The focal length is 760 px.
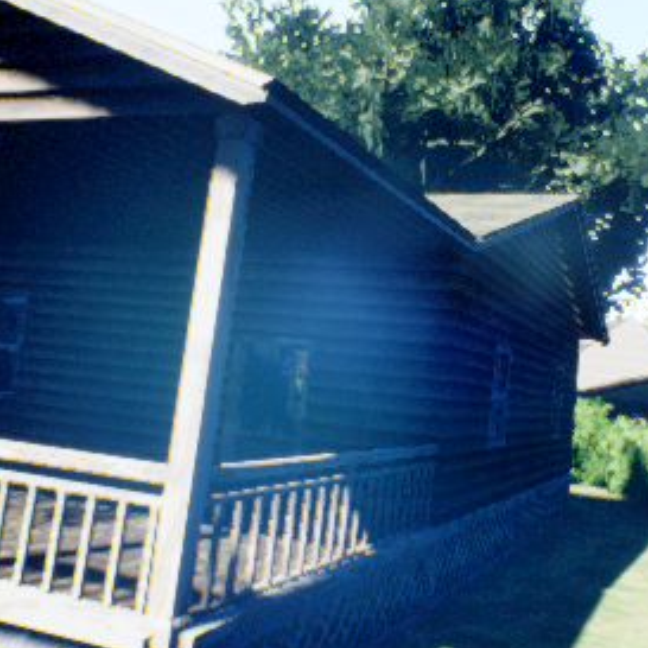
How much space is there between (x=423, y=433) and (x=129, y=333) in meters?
4.91

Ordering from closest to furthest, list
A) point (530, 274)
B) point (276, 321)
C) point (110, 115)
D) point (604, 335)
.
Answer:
point (110, 115), point (276, 321), point (530, 274), point (604, 335)

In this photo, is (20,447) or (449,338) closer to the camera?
(20,447)

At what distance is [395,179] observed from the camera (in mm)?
6280

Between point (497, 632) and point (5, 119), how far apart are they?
7.45 metres

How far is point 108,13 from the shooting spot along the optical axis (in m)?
5.21

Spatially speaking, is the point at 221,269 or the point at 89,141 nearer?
the point at 221,269

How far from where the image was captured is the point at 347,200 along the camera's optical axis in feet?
24.4

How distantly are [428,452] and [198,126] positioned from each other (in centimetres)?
513

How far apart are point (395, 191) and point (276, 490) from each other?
263cm

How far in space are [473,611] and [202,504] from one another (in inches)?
232

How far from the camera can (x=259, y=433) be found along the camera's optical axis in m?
22.5

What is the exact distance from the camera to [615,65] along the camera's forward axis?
144ft

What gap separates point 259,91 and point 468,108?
30.9 meters

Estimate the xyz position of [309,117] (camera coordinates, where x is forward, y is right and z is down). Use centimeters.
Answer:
(504, -6, -138)

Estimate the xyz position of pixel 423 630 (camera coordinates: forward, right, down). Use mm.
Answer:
(9020, 1227, 3525)

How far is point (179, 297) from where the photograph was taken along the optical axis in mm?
11735

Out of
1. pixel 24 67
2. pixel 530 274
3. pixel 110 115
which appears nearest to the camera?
pixel 110 115

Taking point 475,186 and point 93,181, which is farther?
point 475,186

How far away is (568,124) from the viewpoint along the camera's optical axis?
37.8 m

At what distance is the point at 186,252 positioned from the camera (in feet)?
38.7

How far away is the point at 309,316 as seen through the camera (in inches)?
420

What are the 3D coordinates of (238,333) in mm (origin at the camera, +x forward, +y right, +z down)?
(11181, -1115, 87)
